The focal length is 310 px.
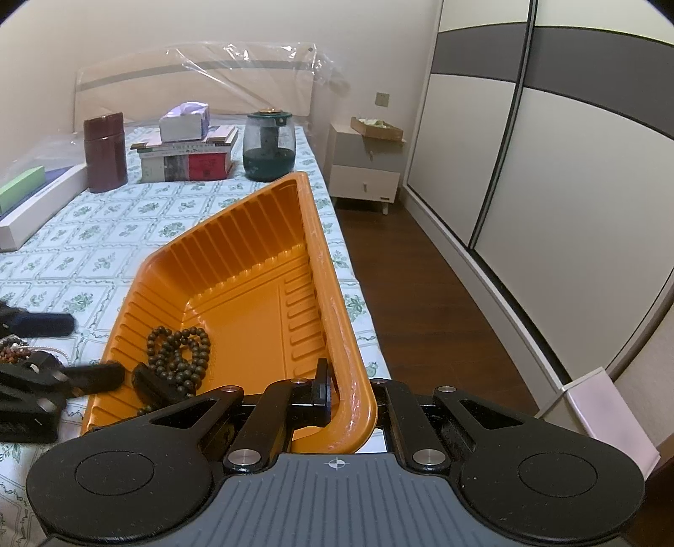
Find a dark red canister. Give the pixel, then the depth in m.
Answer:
(105, 152), 0.531 m

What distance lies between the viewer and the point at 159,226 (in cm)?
46.1

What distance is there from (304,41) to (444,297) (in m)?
1.592

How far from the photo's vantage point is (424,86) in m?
1.628

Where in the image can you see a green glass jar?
[269,147]

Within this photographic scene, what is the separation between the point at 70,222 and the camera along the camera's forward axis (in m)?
0.445

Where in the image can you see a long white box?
[38,202]

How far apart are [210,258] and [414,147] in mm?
1888

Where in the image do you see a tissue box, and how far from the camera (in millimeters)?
(184, 126), 550 millimeters

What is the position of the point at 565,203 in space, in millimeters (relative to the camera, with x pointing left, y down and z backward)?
(-753, -287, -814)

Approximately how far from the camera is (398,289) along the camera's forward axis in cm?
128.7

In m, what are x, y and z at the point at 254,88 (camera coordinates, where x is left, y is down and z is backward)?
(0.465, -1.134, -1.458)

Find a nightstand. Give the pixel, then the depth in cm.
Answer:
[366, 168], 163.5 cm

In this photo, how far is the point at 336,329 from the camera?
116 millimetres

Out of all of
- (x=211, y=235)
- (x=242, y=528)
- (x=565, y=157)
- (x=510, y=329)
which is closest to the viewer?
(x=242, y=528)

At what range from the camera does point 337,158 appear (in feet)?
5.206

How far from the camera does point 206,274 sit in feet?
1.040

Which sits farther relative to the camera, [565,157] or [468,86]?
[468,86]

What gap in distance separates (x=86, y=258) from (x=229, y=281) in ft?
0.902

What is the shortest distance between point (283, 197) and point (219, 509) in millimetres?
279

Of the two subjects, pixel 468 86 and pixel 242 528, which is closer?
pixel 242 528

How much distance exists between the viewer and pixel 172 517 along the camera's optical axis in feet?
0.113

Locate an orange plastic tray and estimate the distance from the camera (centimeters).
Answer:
(269, 235), 30.4 centimeters
